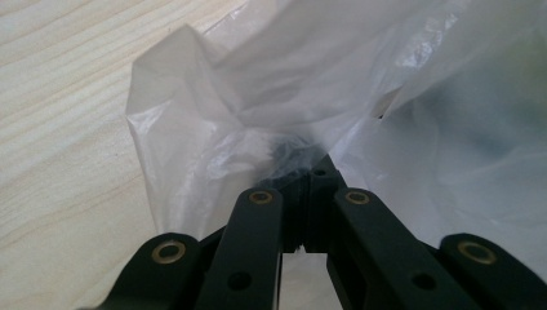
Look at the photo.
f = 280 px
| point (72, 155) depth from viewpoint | 13.4cm |
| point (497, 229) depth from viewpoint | 14.9cm |
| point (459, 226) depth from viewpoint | 14.8cm |
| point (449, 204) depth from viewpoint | 15.1cm |
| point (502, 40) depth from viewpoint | 16.7cm |
